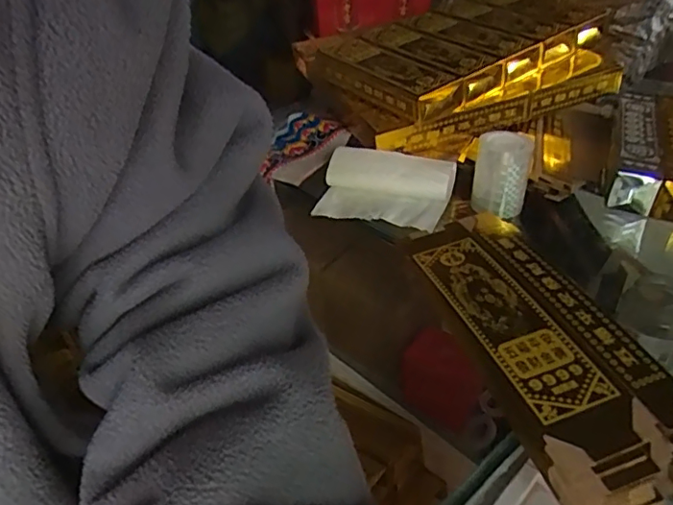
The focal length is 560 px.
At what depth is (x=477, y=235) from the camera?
1.541ft

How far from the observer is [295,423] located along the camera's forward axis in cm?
22.9

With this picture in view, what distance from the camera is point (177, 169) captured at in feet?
0.839

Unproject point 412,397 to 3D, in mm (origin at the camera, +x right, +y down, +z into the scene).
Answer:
(88, 169, 654)

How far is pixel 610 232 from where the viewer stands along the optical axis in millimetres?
561

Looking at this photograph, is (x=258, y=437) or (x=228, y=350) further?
(x=228, y=350)

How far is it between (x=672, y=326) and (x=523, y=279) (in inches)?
11.73

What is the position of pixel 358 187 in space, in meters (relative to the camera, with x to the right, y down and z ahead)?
(0.023, -0.067, 0.582)

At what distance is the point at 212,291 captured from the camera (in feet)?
0.869

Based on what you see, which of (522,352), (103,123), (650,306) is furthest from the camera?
(650,306)

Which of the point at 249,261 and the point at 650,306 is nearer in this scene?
the point at 249,261

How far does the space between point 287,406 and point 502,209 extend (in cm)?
37.5

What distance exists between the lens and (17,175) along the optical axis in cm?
19.5

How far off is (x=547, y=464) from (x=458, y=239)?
0.209m

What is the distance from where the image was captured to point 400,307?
1.933 feet

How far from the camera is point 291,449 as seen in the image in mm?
223

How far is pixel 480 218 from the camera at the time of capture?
0.500m

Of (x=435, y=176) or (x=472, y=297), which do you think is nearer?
(x=472, y=297)

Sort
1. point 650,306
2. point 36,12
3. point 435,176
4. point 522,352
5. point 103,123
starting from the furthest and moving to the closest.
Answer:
point 650,306 > point 435,176 > point 522,352 > point 103,123 > point 36,12

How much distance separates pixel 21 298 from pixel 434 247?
0.320m

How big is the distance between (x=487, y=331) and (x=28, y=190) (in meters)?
0.289

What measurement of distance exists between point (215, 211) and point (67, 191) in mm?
80

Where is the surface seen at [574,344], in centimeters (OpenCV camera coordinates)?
(15.6, 6.0, 36.3)
